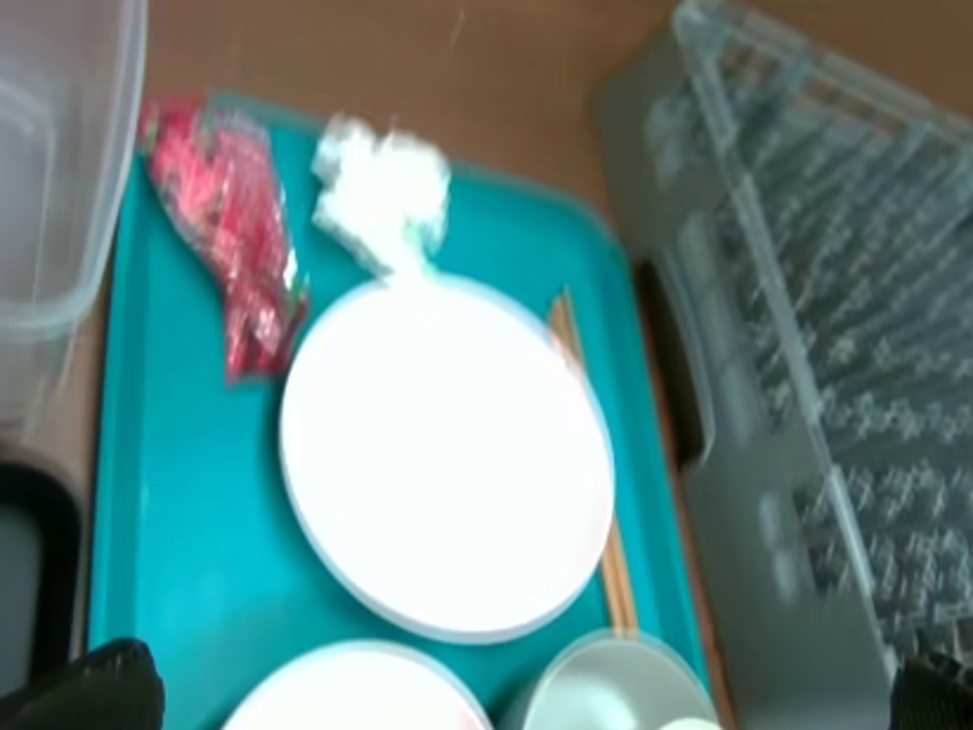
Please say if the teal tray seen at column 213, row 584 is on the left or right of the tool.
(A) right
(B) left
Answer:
B
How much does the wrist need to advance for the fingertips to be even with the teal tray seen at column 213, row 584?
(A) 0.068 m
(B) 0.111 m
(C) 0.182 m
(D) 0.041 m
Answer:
C
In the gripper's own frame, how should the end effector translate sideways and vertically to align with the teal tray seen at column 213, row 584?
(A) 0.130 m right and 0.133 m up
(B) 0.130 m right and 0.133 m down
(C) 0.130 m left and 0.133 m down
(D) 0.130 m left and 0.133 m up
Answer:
C
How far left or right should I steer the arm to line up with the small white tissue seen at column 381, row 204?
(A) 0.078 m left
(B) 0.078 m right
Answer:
A
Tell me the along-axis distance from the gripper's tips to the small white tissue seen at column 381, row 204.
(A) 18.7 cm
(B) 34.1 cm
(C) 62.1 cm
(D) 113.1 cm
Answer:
B
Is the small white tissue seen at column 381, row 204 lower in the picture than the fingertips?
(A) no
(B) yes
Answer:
A
